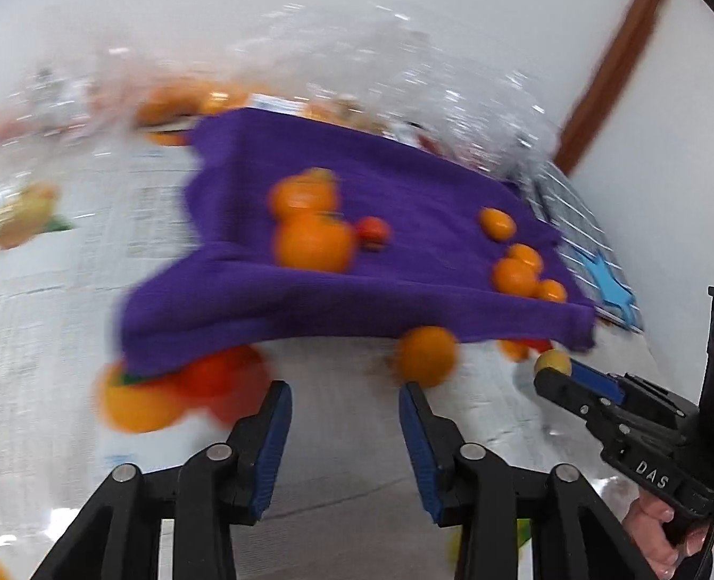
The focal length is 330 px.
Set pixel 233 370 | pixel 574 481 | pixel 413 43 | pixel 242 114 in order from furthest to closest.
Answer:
1. pixel 413 43
2. pixel 242 114
3. pixel 233 370
4. pixel 574 481

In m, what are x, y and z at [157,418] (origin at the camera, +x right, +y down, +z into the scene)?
(-0.080, 0.051, 0.106)

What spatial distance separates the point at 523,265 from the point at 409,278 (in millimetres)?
107

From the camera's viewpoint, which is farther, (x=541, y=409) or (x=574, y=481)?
(x=541, y=409)

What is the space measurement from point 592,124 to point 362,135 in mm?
620

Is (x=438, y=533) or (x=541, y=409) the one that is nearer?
(x=438, y=533)

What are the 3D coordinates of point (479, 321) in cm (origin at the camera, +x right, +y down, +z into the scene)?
(7.7, 1.9, 19.6)

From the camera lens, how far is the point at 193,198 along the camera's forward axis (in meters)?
0.166

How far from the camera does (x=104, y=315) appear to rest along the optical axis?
12.3 cm

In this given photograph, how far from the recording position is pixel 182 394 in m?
0.118

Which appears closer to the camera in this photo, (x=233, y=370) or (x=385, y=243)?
(x=233, y=370)

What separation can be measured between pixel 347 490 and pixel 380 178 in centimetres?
27.5

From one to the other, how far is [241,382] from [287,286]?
4.8 centimetres

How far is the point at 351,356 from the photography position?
16.9 cm

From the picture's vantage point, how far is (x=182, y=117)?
0.906 ft

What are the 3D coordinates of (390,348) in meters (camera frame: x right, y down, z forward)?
(0.019, 0.033, 0.182)

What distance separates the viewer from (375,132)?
0.341 meters

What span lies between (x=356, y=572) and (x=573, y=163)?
2.708 ft

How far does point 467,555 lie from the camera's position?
4.5 cm

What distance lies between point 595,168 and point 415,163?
54.7 centimetres

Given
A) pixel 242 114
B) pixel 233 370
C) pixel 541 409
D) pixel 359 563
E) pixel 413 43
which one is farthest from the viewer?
pixel 413 43

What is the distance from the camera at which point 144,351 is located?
0.113 metres

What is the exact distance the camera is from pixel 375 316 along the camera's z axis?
16.4 cm
